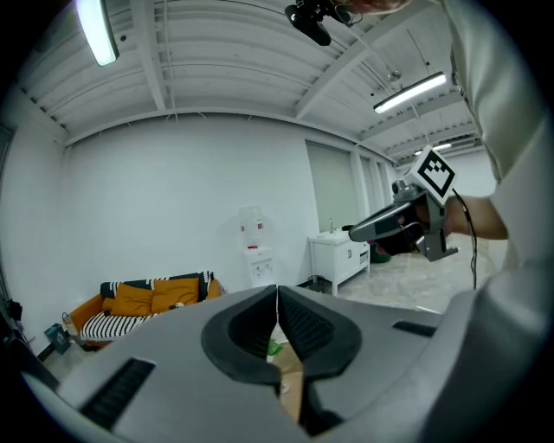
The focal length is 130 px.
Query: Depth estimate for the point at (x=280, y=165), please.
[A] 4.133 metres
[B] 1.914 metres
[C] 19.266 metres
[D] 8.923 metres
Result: [B] 1.914 metres
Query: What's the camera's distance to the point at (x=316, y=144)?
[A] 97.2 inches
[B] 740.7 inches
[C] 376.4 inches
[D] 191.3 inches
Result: [A] 97.2 inches
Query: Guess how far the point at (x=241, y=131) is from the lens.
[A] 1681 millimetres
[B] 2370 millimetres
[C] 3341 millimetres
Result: [A] 1681 millimetres
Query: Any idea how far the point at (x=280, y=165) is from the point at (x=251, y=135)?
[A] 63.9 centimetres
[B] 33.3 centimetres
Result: [A] 63.9 centimetres
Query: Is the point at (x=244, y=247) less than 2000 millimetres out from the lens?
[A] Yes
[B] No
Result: [A] Yes
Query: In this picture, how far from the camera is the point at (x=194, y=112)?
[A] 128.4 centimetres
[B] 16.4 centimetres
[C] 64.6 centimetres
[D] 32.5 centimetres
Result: [A] 128.4 centimetres
